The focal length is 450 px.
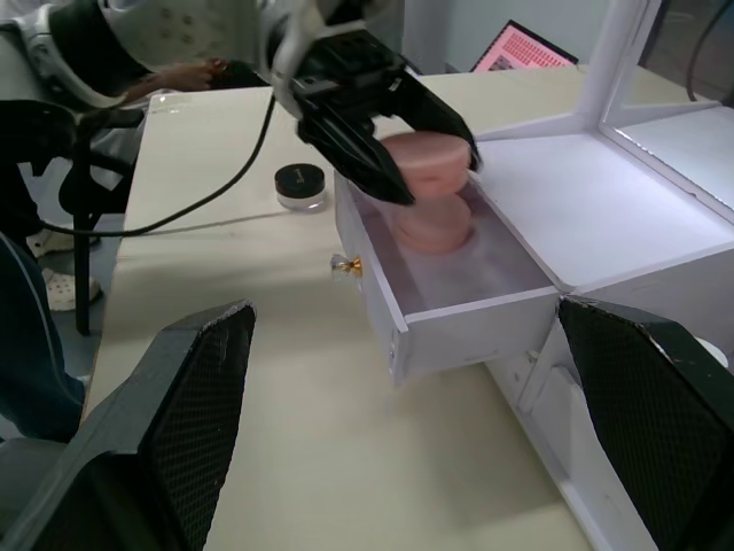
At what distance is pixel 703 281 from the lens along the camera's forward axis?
24.4 centimetres

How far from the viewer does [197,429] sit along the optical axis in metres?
0.069

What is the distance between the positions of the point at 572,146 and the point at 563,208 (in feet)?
0.299

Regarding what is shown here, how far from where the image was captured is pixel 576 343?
9.8 centimetres

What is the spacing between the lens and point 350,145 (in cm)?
23.2

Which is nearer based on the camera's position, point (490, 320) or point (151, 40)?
point (490, 320)

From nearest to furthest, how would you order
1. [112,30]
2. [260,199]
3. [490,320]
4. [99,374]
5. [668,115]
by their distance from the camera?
[490,320] < [112,30] < [99,374] < [668,115] < [260,199]

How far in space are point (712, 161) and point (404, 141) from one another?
0.748ft

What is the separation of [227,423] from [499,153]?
0.294 meters

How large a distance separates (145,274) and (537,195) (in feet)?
1.091

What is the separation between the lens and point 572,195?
28.7cm

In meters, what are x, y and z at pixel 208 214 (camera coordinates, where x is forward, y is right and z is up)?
(0.467, -0.167, 0.061)

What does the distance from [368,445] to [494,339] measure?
11.5cm

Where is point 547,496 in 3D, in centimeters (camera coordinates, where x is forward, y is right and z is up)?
(26.8, 10.7, -13.4)

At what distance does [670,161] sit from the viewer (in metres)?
0.314

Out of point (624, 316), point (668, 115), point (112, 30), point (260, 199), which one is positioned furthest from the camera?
point (260, 199)

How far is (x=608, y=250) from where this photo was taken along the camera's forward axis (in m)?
0.245

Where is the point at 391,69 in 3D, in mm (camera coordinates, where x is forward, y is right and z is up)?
(255, 13, 115)

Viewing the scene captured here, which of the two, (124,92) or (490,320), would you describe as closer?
(490,320)

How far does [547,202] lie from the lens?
27.9 centimetres

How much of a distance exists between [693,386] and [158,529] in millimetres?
77

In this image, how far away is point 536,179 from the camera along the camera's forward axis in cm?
29.9
